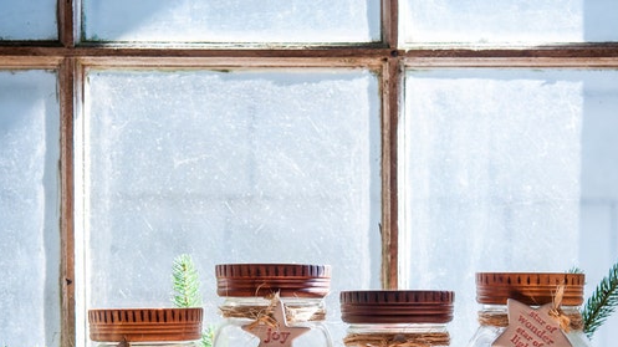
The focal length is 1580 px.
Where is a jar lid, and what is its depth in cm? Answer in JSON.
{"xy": [397, 306], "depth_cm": 108.7}
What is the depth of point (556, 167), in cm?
130.2
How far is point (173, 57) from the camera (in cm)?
129.1
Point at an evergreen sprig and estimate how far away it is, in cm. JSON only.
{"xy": [190, 299], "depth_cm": 122.4}
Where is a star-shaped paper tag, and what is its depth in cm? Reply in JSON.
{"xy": [532, 335], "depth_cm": 108.9}
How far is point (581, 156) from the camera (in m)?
1.301
